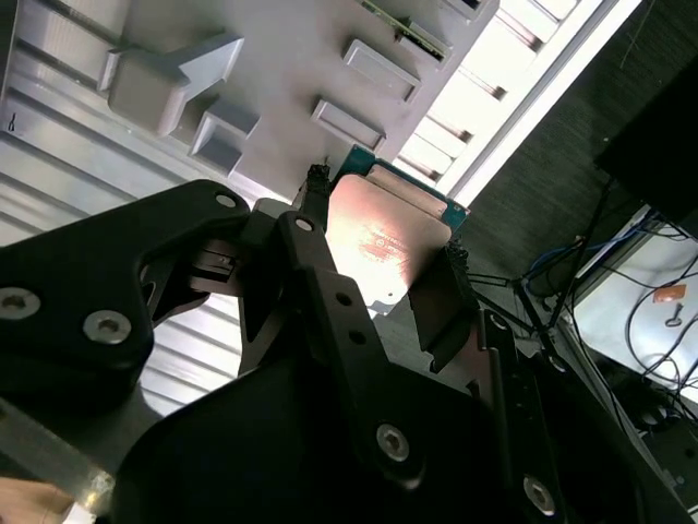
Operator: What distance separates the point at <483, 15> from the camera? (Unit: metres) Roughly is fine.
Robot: 0.29 m.
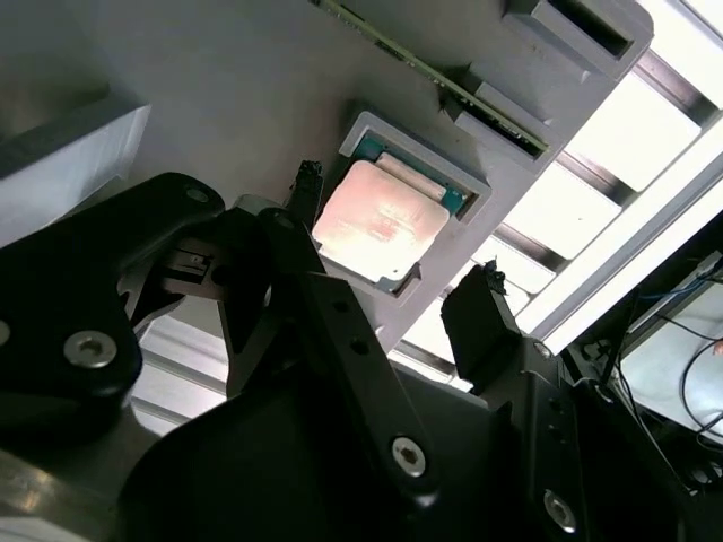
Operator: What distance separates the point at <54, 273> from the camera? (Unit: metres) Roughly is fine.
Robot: 0.07 m.
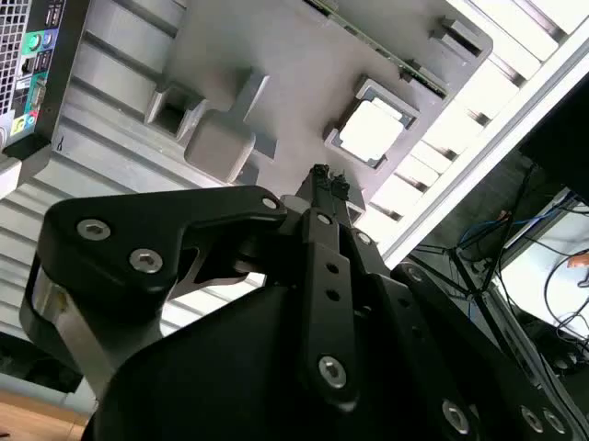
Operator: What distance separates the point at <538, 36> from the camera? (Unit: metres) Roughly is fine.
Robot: 0.28 m.
